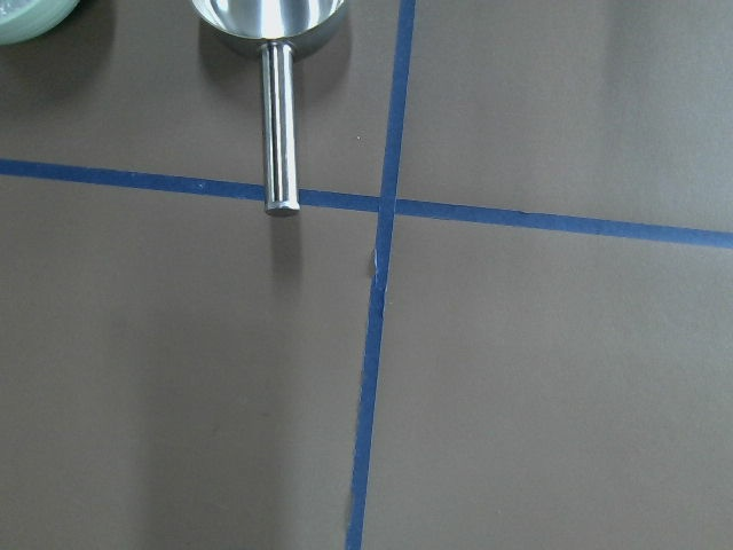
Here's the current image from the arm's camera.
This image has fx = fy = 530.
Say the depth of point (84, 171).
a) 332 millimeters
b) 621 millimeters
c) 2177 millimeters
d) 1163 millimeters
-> a
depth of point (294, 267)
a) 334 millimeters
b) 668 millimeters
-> a
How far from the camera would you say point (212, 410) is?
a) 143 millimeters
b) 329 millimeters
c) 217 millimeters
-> b
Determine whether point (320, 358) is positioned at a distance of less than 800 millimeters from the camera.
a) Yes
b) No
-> a
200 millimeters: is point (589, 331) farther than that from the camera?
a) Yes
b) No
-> a
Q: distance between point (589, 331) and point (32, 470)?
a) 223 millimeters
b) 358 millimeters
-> b
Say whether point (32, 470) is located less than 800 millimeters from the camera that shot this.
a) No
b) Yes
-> b
